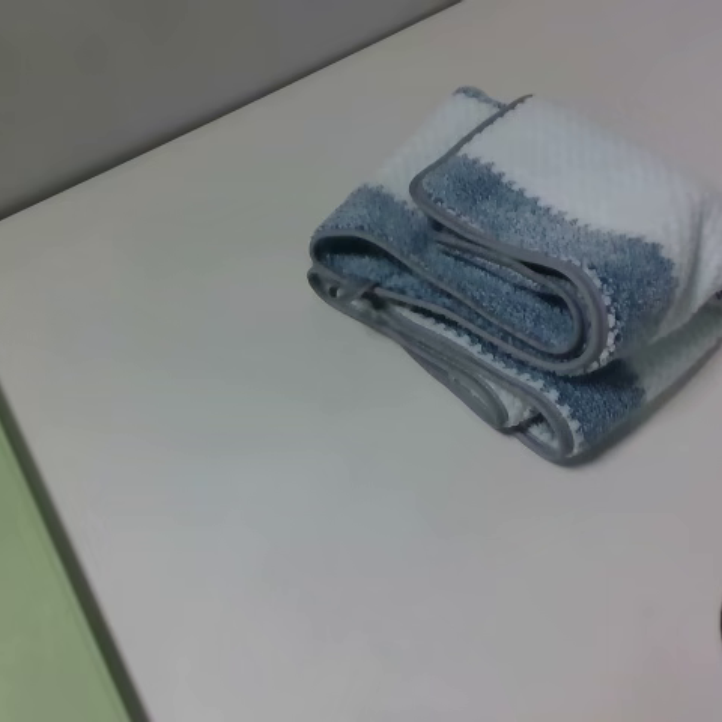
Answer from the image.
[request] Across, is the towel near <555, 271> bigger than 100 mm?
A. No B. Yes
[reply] B
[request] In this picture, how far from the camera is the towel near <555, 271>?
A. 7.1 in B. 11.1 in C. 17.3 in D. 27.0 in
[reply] C
